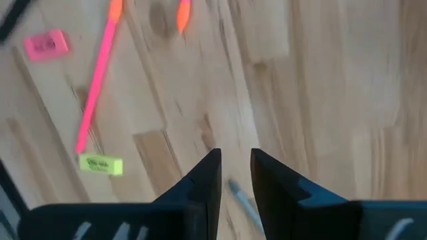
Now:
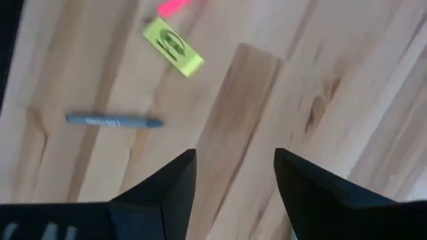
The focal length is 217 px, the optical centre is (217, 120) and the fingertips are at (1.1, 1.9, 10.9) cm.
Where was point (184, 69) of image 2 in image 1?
[115, 171]
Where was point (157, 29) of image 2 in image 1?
[84, 160]
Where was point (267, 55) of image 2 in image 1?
[154, 132]
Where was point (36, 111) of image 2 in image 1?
out of view
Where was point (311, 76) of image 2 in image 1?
[187, 124]
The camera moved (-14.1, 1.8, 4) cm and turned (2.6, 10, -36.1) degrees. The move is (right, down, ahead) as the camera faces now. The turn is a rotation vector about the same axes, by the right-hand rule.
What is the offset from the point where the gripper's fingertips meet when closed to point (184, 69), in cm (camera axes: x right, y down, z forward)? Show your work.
Match in image 1: (115, 171)
Lens distortion: small
With the camera's turn undone = (115, 171) rotated by (-2.6, -10, 36.1) degrees = (50, 96)
Shift in x = 50 - 184 = -134 px
Pixels from centre = 50 - 217 = -167 px
Depth = (focal length × move right - pixels from centre × move ahead) / shift = (217 × (-14.1) - (-167) × 4) / (-134) = (-3059.7 - (-668)) / (-134) = -2391.7 / (-134) = 17.8 cm
Right of the camera = (x - centre x) × depth / focal length = (184 - 217) × 17.8 / 217 = -2.7 cm
Down from the camera = (y - centre y) × depth / focal length = (69 - 120) × 17.8 / 217 = -4.2 cm
Offset = (right, down, depth) - fingertips = (-2.7, -4.2, 17.8) - (1.1, 1.9, 10.9) = (-3.8, -6.1, 6.9) cm
Between the fingers? no
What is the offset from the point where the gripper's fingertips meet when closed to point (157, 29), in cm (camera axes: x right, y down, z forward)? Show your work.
Match in image 1: (84, 160)
Lens distortion: small
With the camera's turn undone = (84, 160) rotated by (-2.6, -10, 36.1) degrees = (26, 65)
Shift in x = 26 - 157 = -131 px
Pixels from centre = 26 - 217 = -191 px
Depth = (focal length × move right - pixels from centre × move ahead) / shift = (217 × (-14.1) - (-191) × 4) / (-131) = (-3059.7 - (-764)) / (-131) = -2295.7 / (-131) = 17.5 cm
Right of the camera = (x - centre x) × depth / focal length = (157 - 217) × 17.5 / 217 = -4.8 cm
Down from the camera = (y - centre y) × depth / focal length = (29 - 120) × 17.5 / 217 = -7.3 cm
Offset = (right, down, depth) - fingertips = (-4.8, -7.3, 17.5) - (1.1, 1.9, 10.9) = (-5.9, -9.2, 6.6) cm
Between the fingers? no
